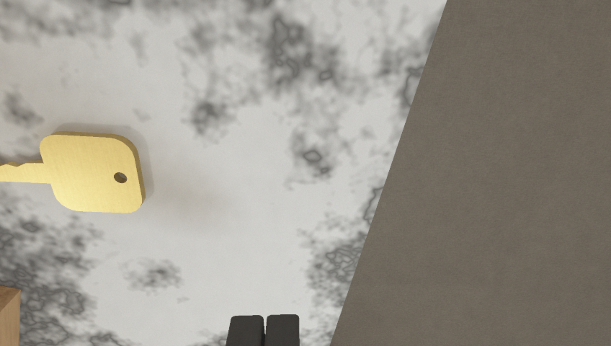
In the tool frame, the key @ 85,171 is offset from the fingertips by 0.057m to the left, 0.038m up and 0.029m forward.
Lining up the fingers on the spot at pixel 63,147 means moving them 0.060m to the left and 0.047m up.
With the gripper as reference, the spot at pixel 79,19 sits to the left.
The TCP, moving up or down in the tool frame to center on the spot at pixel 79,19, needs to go 0.081m up.
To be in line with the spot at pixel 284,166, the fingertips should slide 0.006m to the right.
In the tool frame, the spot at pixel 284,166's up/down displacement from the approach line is 0.037m up.
